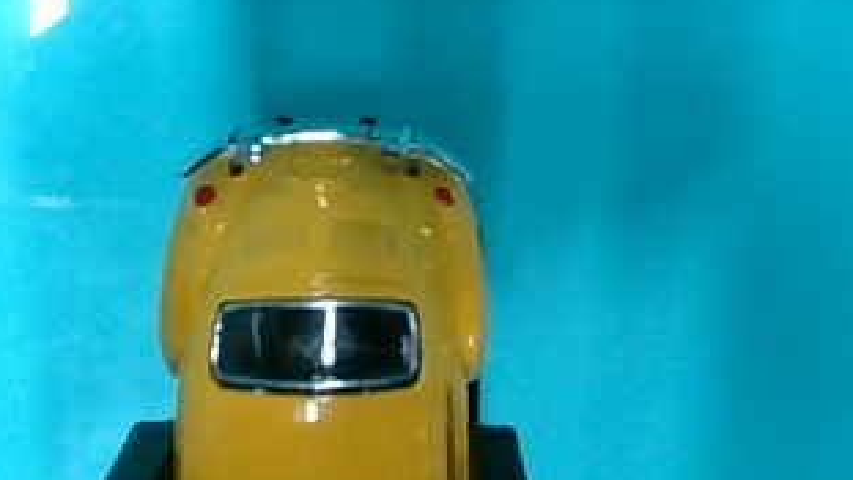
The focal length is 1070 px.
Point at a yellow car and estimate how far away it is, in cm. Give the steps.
Location: (322, 283)
Opposite edges: (176, 429), (467, 429)
Size in the image = 467 − 176 = 291 px
Real size ≈ 3.7 cm
Distance from the camera = focal length × real size ÷ size in the image = 1070 × 3.7 ÷ 291 = 13.6 cm
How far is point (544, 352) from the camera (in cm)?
23.0
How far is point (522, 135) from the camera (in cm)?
21.6
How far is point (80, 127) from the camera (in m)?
0.20
